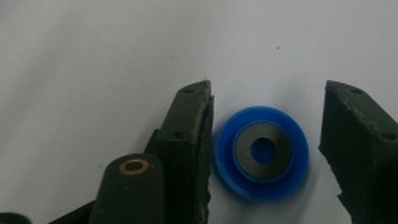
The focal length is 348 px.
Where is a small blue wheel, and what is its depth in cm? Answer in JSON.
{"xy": [285, 181], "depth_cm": 10.7}
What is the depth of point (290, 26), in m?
0.136
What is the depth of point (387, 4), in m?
0.144
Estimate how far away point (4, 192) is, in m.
0.105
